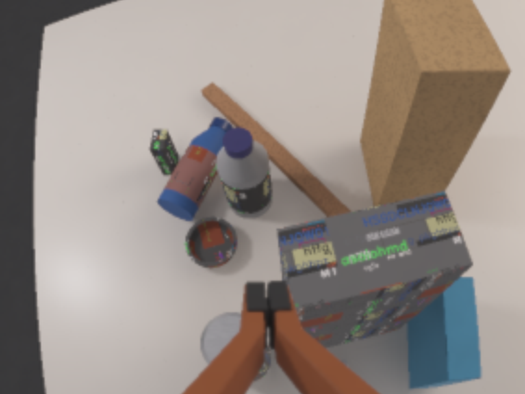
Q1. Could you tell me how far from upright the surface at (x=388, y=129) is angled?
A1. 0°.

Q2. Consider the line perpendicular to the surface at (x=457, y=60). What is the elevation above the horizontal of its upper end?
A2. 89°.

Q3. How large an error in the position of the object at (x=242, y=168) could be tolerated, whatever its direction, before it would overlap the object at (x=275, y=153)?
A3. 0.025 m.

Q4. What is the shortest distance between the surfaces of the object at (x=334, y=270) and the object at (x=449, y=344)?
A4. 0.009 m.

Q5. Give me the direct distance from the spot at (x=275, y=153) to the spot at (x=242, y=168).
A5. 0.122 m.

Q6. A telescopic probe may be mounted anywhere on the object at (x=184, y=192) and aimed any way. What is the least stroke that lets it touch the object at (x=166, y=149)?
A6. 0.010 m.

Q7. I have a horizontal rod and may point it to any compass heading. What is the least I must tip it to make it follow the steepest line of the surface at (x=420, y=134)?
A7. 90°.

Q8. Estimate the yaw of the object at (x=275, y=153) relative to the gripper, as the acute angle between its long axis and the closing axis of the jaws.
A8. 52°.

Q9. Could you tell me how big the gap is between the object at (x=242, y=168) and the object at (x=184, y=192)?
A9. 0.018 m.

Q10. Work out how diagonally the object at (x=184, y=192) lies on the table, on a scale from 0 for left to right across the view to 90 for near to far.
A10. 66°.

